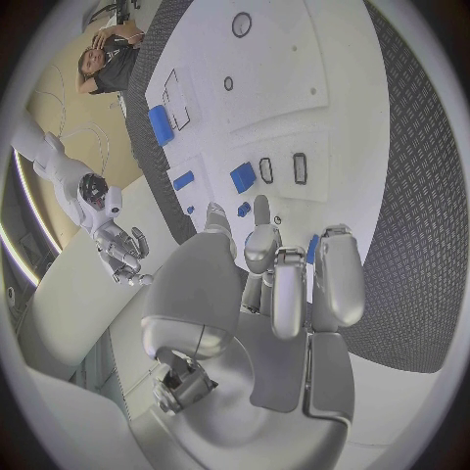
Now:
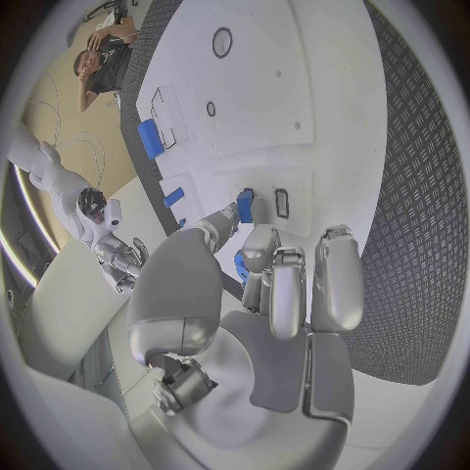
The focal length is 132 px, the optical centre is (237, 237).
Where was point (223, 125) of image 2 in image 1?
[241, 98]
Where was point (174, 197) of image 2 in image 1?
[183, 181]
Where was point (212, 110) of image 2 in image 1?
[230, 84]
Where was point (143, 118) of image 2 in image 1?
[152, 106]
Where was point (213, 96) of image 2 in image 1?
[232, 71]
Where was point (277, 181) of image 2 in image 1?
[295, 147]
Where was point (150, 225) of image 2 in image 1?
[153, 225]
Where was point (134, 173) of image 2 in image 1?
[138, 173]
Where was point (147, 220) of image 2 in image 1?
[150, 220]
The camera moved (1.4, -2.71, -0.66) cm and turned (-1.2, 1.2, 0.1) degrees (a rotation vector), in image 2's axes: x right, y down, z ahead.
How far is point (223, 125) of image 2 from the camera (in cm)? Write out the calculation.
Same point in image 1: (241, 98)
Lens distortion: too large to triangulate
Depth by eye ~ 10.5 cm
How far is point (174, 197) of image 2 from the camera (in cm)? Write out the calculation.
Same point in image 1: (183, 181)
Lens distortion: too large to triangulate
Depth by eye ~ 20.6 cm
